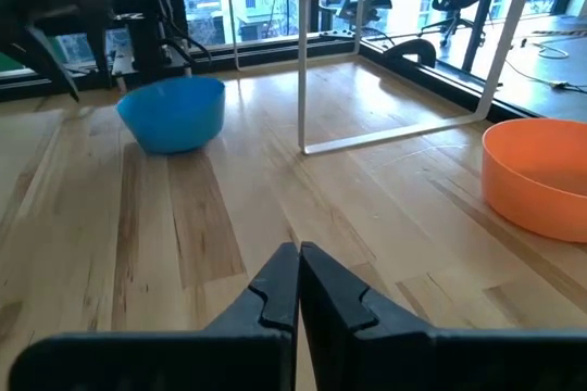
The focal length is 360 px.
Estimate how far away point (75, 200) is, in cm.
32.4
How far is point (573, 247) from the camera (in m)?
0.24
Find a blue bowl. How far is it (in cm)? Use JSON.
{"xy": [170, 123], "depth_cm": 34.7}
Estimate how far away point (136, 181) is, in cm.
34.5
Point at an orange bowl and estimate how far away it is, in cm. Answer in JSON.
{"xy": [545, 172], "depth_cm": 30.6}
